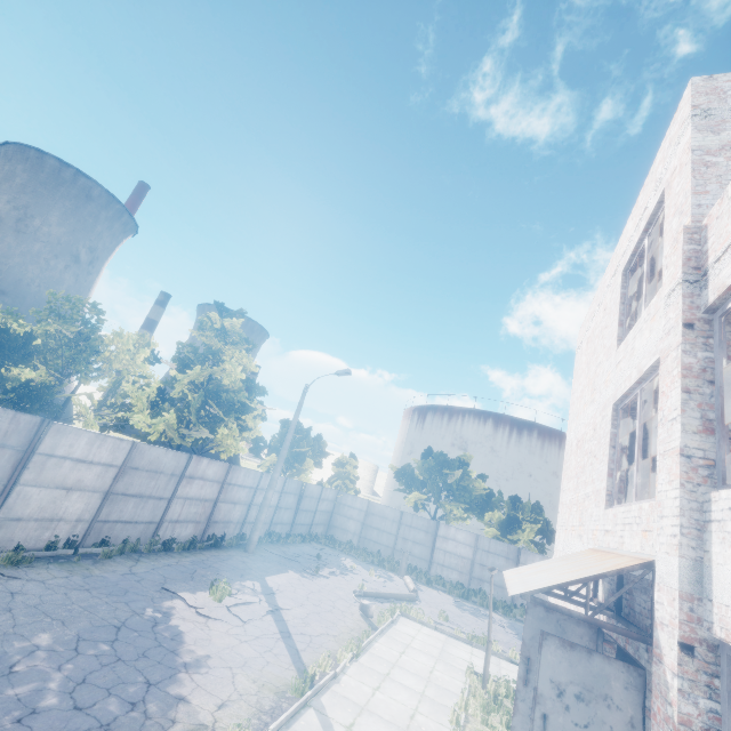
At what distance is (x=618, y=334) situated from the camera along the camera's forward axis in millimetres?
8492

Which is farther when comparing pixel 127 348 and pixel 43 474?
pixel 127 348

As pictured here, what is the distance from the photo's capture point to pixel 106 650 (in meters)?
7.46

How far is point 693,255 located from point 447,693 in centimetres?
1179

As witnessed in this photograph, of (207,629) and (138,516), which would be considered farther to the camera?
(138,516)

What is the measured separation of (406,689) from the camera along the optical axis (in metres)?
9.54

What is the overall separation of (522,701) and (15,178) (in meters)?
96.0

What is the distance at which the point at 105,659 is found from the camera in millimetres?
7180

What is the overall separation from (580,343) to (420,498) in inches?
833

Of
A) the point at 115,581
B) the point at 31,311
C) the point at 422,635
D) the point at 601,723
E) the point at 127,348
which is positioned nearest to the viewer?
the point at 601,723

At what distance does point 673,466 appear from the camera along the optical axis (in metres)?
4.19

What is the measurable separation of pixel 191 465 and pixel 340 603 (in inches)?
336

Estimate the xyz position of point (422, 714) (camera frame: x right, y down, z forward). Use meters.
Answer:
(1.33, 8.22, 8.61)

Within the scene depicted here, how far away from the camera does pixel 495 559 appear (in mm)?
26062

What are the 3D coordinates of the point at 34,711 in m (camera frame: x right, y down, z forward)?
(-5.02, 5.25, 5.55)

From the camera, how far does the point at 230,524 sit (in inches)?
749

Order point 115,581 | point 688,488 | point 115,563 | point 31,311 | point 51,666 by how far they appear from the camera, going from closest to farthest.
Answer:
point 688,488
point 51,666
point 115,581
point 115,563
point 31,311

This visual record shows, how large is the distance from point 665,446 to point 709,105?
5823 millimetres

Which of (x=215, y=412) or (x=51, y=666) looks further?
(x=215, y=412)

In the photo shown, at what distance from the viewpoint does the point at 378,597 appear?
1689 centimetres

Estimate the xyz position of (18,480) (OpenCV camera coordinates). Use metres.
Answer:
(-9.71, 3.22, 10.24)

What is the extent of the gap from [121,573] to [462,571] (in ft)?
74.0

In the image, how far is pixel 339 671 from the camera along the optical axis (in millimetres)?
9219
